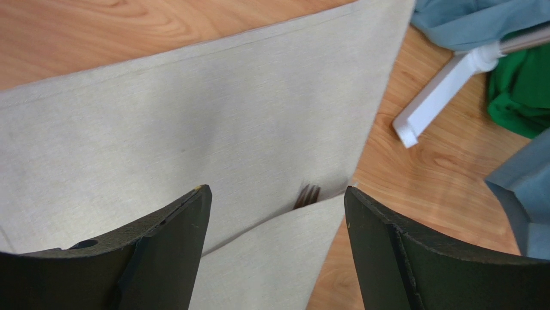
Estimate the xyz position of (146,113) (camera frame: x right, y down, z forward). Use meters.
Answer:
(-0.113, -0.037, 0.237)

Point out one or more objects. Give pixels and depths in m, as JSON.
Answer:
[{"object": "napkin", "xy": [194, 116], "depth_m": 0.252}, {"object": "fork", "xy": [308, 195], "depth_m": 0.303}]

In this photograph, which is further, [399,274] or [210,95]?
[210,95]

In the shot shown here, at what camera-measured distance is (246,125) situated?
0.272 metres

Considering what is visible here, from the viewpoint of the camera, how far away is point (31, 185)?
0.688ft

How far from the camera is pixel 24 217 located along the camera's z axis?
20.9 centimetres

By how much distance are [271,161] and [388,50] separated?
0.200 metres

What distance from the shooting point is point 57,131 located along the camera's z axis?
21.4 cm

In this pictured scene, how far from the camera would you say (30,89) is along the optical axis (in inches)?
8.10

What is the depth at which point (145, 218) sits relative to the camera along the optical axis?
0.098 meters

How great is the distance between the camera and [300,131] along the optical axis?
29.5cm

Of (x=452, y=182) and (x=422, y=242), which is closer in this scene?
(x=422, y=242)

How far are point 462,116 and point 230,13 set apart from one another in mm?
348

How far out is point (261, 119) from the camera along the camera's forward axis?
0.909 feet

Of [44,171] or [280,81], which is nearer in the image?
[44,171]

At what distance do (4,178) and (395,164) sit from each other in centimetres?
37.9

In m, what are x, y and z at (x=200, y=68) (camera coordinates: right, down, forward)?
(-0.071, -0.081, 0.251)

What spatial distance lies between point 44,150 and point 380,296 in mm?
249
